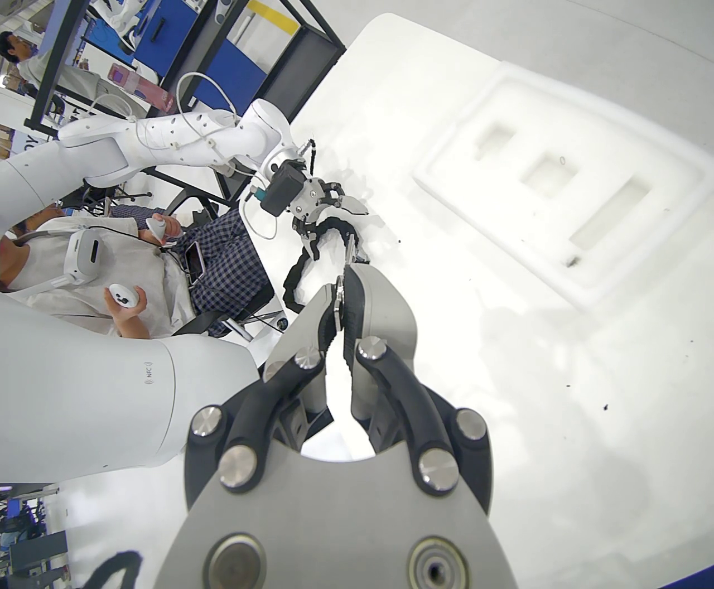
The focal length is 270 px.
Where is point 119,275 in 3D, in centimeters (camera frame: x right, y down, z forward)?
(-68.0, -2.4, 78.4)

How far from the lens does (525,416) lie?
12.74 inches

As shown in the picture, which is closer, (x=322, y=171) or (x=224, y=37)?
(x=322, y=171)

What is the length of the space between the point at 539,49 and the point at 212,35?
1157mm

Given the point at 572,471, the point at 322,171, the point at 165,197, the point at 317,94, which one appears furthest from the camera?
the point at 165,197

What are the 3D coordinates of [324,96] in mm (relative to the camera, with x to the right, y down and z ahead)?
(-52, -459, 637)

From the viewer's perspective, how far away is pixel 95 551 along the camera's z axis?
7.399 feet

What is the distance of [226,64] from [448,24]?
1.318 m

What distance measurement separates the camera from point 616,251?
0.269m

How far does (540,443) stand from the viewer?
309 mm

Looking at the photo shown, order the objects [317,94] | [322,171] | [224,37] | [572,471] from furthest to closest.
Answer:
[224,37] > [317,94] > [322,171] > [572,471]

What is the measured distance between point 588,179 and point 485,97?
188mm

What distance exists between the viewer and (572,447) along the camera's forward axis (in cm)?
29.0

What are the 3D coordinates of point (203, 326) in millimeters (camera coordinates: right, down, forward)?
(-424, 126, 789)

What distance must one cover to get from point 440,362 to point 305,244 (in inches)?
12.13

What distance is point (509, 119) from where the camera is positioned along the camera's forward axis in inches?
13.83

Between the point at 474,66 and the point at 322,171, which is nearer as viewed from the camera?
the point at 474,66

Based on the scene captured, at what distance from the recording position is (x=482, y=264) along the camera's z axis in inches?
14.95

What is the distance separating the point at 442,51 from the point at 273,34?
2.331 metres

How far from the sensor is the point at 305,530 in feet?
0.156

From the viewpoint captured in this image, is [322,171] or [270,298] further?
[270,298]

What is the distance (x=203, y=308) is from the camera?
866mm

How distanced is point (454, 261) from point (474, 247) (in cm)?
3.6
